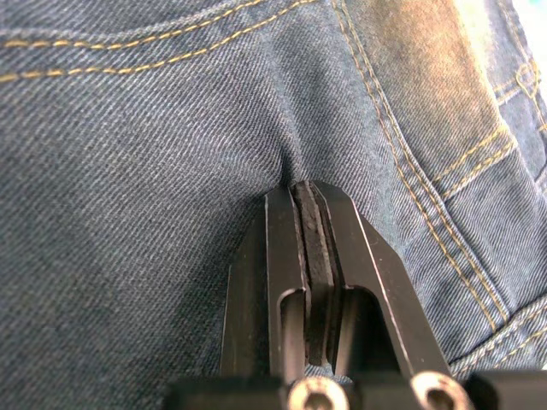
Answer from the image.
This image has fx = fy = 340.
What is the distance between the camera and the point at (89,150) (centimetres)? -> Close to 7.0 centimetres.
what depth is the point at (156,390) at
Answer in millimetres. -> Estimated at 71 millimetres.
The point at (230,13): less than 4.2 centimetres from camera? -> No.
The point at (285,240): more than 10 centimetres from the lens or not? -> No.
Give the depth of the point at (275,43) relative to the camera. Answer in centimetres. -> It's 9.7 centimetres away.
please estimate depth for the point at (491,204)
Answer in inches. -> The depth is 4.6 inches.
